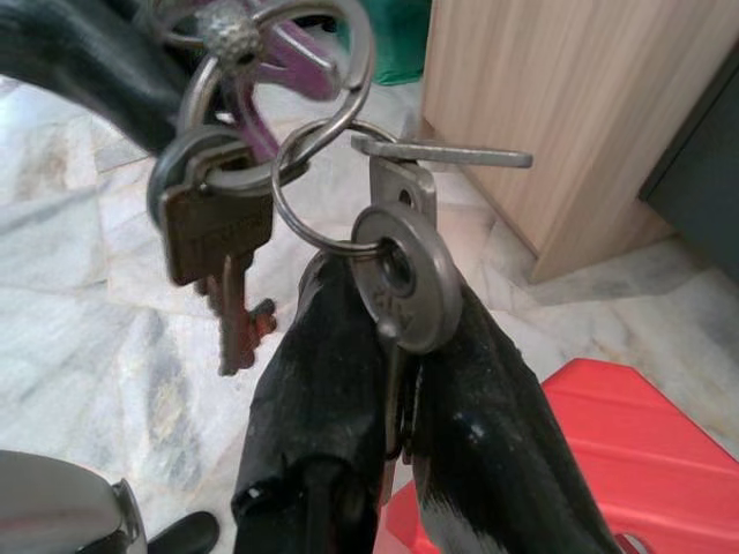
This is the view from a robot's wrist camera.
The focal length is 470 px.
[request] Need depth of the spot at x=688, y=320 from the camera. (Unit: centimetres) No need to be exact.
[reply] Looks like 100 centimetres.
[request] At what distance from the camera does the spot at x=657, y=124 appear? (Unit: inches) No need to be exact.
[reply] Close to 31 inches.
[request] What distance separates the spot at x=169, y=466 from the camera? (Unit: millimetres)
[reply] Roughly 809 millimetres.
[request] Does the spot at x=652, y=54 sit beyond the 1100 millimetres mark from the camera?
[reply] No
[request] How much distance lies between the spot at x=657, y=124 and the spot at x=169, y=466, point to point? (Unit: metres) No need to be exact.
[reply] It comes to 1.02 metres.
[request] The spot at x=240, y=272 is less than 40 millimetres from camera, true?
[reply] No
